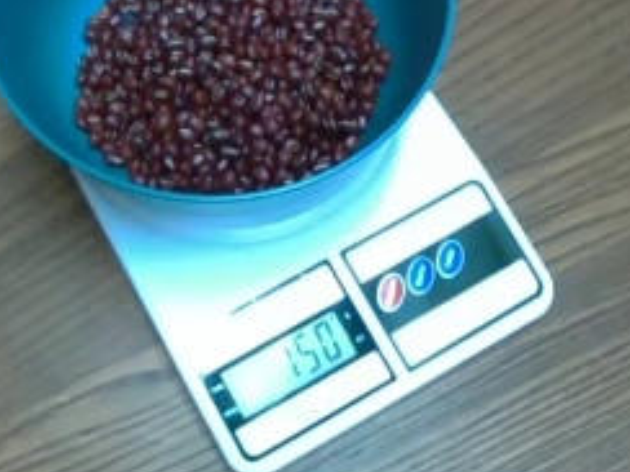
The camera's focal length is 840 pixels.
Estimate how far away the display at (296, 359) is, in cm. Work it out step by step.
Real size ≈ 5.1 cm
Edges: (234, 395), (346, 332)
Size in pixels = √((346 − 234)² + (395 − 332)²) = 129 px
Depth = focal length × real size / size in pixels = 840 × 5.1 / 129 = 33.2 cm
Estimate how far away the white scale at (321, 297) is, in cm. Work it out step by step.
Real size ≈ 15.0 cm
Edges: (162, 332), (477, 160)
Size in pixels = √((477 − 162)² + (332 − 160)²) = 359 px
Depth = focal length × real size / size in pixels = 840 × 15.0 / 359 = 35.1 cm
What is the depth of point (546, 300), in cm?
34.6
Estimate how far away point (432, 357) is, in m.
0.338
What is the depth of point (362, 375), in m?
0.335
